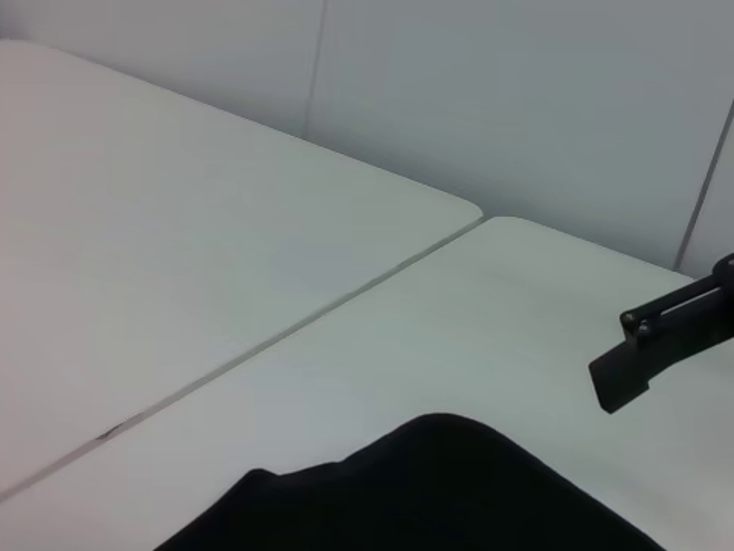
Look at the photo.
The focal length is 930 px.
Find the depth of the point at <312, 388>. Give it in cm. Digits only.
50.4
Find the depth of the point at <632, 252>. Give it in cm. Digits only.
79.8
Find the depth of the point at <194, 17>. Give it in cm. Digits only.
91.9
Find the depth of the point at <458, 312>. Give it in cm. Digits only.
62.4
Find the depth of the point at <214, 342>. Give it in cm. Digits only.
52.6
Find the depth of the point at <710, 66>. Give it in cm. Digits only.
72.6
